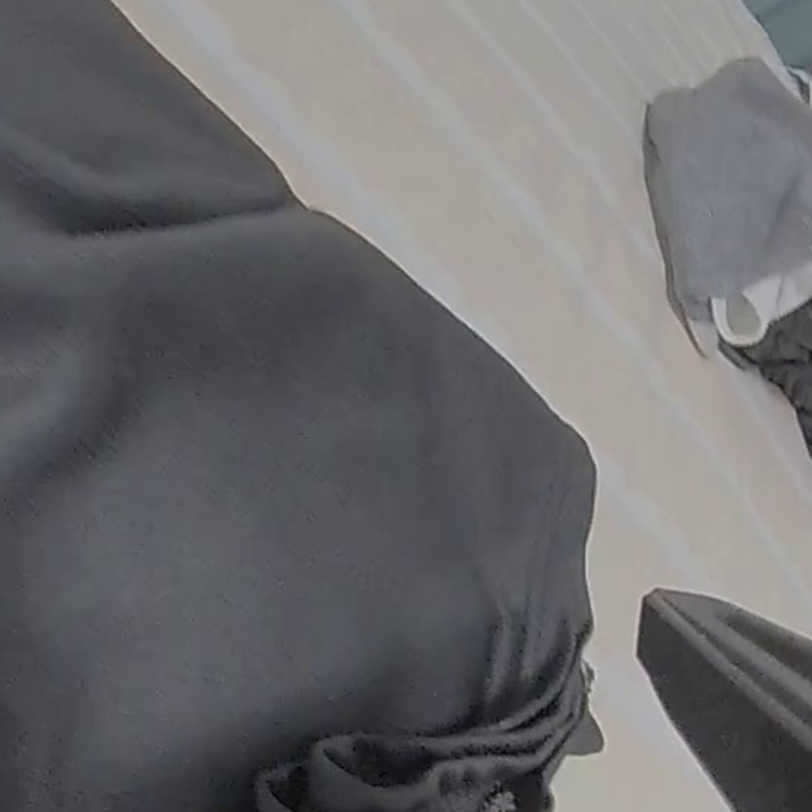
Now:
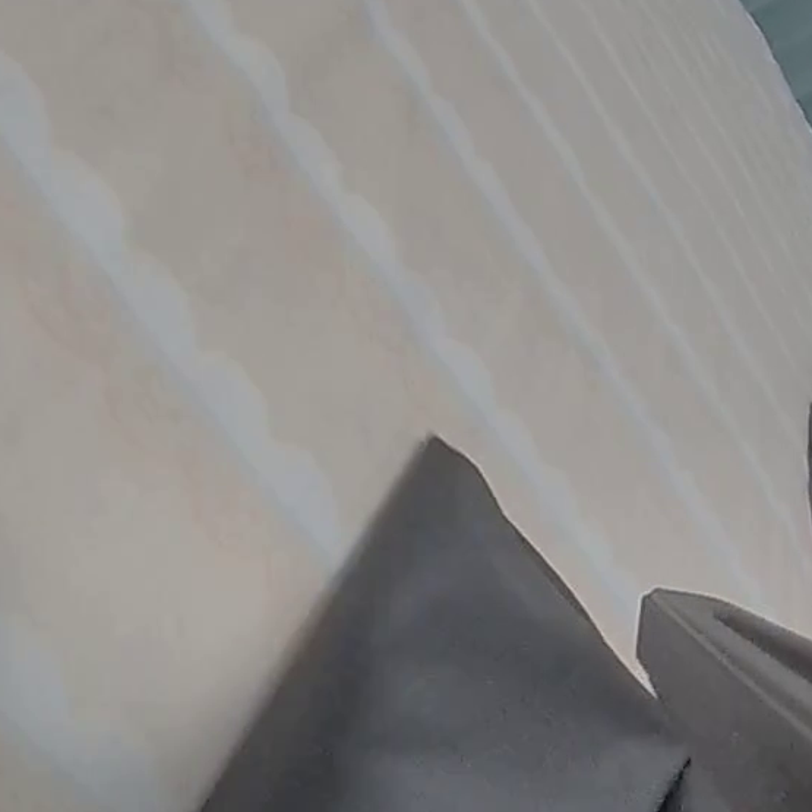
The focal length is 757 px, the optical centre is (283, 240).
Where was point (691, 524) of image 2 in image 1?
[397, 86]
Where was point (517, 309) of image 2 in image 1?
out of view
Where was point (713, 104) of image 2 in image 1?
out of view
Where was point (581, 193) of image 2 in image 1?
out of view
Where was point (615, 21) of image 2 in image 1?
out of view
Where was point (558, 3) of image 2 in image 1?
out of view
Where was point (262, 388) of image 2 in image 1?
out of view
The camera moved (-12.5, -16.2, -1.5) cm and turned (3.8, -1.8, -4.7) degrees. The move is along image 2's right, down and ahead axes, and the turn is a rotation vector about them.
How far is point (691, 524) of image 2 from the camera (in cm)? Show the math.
Match in image 1: (397, 86)
Lens distortion: too large to triangulate
Estimated depth ≈ 30.0 cm
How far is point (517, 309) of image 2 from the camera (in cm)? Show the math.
Match in image 1: out of view, so can't triangulate
Estimated depth ≈ 26.4 cm
